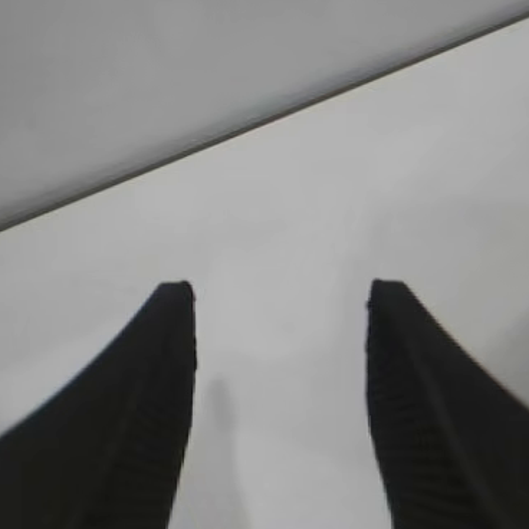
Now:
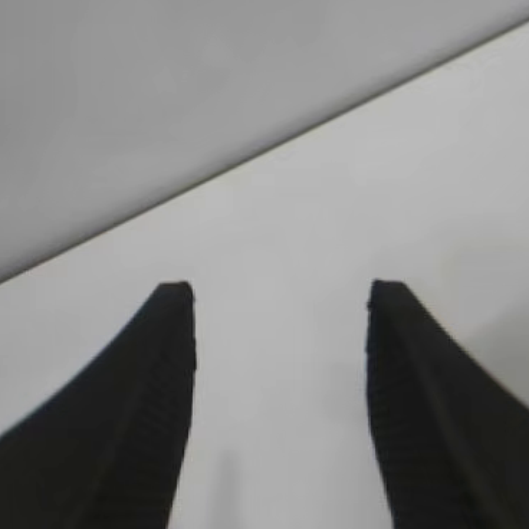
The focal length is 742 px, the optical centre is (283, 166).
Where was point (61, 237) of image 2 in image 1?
[14, 197]
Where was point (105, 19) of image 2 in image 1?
out of view
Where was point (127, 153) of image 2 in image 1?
[110, 95]
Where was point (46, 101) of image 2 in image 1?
[3, 14]
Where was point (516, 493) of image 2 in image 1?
on the gripper
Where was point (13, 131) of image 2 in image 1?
out of view
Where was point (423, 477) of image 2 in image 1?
on the gripper
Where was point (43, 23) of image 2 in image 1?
out of view
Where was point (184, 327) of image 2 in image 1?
on the gripper
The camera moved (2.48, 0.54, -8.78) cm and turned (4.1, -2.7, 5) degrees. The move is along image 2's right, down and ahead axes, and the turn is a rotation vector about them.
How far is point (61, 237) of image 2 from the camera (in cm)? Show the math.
Match in image 1: (14, 197)
Lens distortion: small
With the camera's turn undone = (14, 197) rotated by (-4.1, 2.7, -5) degrees = (57, 271)
Shift in y = 271 - 237 = 34 px
Pixels from centre = 271 - 166 = 105 px
Depth = (focal length · move down - pixels from centre · move ahead) / shift = (742 · 0.54 - 105 · (-8.78)) / 34 = (400.68 - (-921.9)) / 34 = 1322.58 / 34 = 38.9 cm
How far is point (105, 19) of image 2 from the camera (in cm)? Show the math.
Match in image 1: out of view, so can't triangulate
Estimated depth ≈ 29.6 cm
